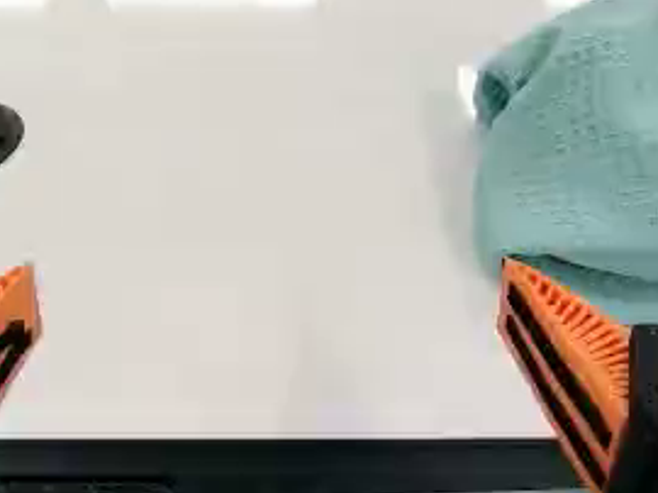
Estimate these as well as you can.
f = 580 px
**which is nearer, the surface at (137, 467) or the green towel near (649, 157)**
The surface at (137, 467).

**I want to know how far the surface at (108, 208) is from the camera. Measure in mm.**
314 millimetres.

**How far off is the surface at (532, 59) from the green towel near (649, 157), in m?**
Around 0.081 metres, point to point.

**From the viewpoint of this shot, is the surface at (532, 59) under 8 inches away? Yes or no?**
no

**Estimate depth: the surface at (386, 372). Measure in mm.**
Roughly 266 millimetres.

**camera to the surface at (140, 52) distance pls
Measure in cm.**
Somewhere near 41.8 centimetres.

